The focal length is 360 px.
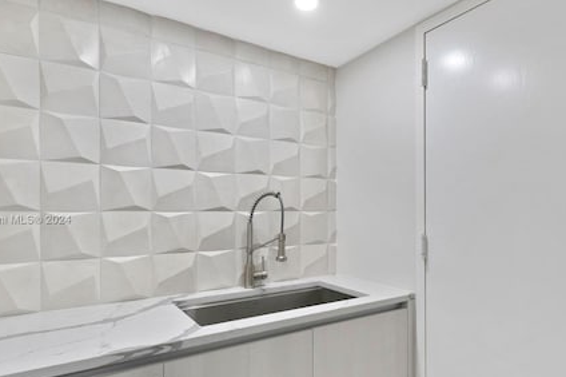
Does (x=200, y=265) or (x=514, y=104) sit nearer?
(x=514, y=104)

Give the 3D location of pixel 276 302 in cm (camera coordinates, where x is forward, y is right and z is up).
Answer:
(193, -2, -63)

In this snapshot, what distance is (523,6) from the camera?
1.27m

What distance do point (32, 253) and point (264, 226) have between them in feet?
3.33

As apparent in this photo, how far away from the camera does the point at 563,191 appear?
1102 mm

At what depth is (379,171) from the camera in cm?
193

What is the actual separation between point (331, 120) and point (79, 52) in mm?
1320

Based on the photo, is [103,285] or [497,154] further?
[103,285]

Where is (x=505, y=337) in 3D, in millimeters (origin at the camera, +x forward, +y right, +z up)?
(1236, 856, -572)

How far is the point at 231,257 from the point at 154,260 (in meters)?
0.37

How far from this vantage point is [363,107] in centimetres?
207

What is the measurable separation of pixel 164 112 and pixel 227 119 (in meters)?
0.30

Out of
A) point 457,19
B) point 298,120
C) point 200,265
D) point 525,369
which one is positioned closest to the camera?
point 525,369

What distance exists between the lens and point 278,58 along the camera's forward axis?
215 cm

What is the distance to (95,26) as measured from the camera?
172 cm

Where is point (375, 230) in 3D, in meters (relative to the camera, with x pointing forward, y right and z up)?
(1.93, 0.52, -0.24)

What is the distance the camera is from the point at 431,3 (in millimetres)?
1571

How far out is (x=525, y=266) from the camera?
1196mm

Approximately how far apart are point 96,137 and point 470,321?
1766mm

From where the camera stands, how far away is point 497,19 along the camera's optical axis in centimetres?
136

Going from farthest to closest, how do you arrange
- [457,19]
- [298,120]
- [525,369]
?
[298,120], [457,19], [525,369]

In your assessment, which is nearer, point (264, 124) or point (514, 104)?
point (514, 104)

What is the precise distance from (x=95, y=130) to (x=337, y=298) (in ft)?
4.57
